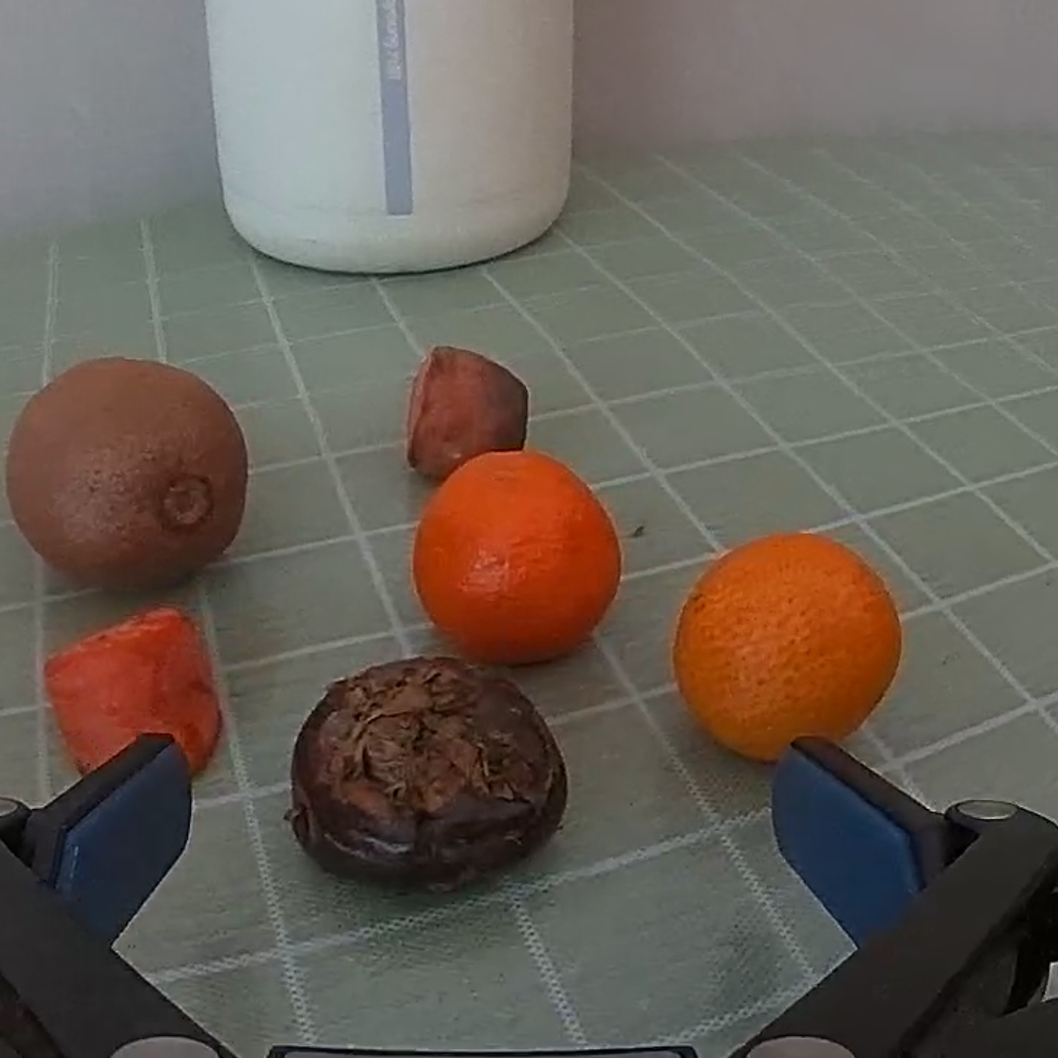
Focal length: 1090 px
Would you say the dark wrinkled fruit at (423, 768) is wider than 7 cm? no
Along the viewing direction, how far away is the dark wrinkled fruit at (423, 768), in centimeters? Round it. The depth is 15 cm.
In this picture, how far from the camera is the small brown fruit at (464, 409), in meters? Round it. About 0.24 m from the camera.
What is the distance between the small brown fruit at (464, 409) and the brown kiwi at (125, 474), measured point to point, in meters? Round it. My estimate is 0.08 m.
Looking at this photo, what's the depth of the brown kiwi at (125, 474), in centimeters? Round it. Around 20 cm.
